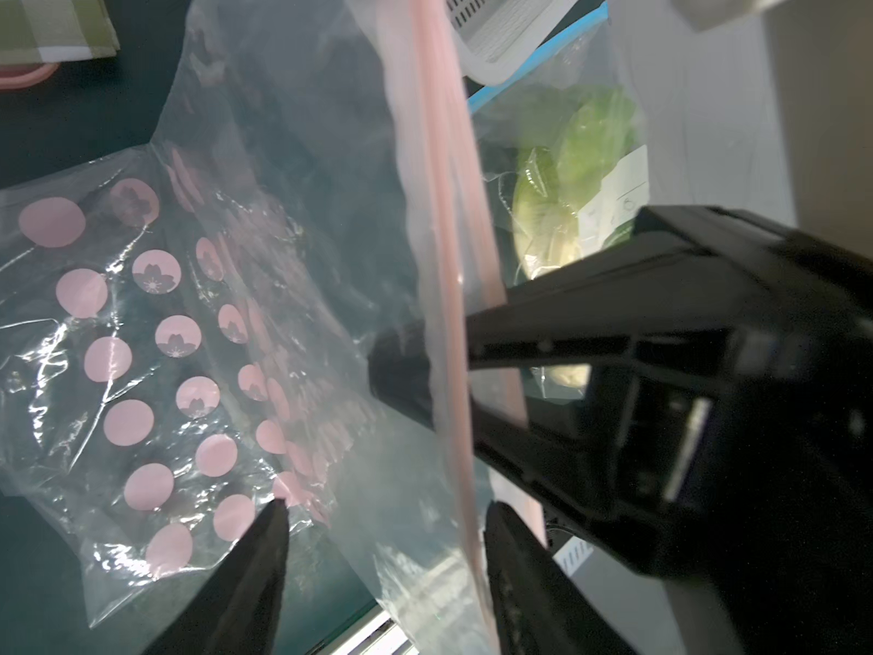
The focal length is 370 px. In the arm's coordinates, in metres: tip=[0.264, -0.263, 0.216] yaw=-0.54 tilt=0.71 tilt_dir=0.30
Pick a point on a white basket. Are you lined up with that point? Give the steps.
White basket: at (519, 30)
Where the gripper would land, going straight down: (253, 403)
Gap right in the picture ≈ 0.177 m
Gap up in the picture ≈ 0.263 m
Picture right, in the arm's axes = (cos(yaw), sin(yaw)) = (cos(-0.54), sin(-0.54)) = (0.858, -0.514)
Picture up, in the arm's axes = (-sin(yaw), cos(yaw)) = (0.514, 0.858)
Move = gap right * picture right + gap up * picture up = 0.177 * (0.858, -0.514) + 0.263 * (0.514, 0.858) = (0.287, 0.135) m
Goal = tip + move = (0.264, -0.263) + (0.287, 0.135) = (0.551, -0.128) m
Length of the move = sqrt(0.287^2 + 0.135^2) = 0.317 m
Lined up (within 0.02 m)? 0.317 >= 0.02, so no
